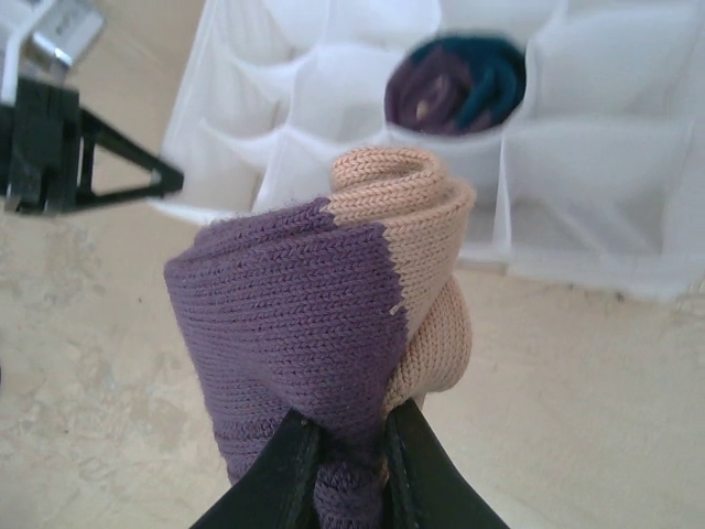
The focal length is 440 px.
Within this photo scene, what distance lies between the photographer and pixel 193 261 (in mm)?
80

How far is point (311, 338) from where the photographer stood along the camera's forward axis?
7.1 centimetres

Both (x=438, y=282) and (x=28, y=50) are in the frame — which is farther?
(x=28, y=50)

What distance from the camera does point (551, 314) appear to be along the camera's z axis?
27.8 cm

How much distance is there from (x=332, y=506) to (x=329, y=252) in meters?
0.045

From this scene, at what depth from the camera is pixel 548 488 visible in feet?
0.846

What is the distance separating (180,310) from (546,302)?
0.837 feet

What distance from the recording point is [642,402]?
9.78 inches

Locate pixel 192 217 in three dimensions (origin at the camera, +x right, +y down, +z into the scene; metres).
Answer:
(-0.114, -0.032, 0.312)

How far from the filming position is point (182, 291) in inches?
3.20

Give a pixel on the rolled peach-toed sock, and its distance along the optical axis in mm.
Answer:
[332,310], 70 mm

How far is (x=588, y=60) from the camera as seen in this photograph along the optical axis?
0.232m

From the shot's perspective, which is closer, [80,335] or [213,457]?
[213,457]

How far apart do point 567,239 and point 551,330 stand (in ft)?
0.195

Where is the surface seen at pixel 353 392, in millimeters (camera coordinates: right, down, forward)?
(1, 22, 73)

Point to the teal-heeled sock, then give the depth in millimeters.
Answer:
[457,83], 252 millimeters

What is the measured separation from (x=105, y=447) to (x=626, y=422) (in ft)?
1.415

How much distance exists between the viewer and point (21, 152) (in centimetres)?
22.5

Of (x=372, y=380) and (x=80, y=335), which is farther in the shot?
(x=80, y=335)
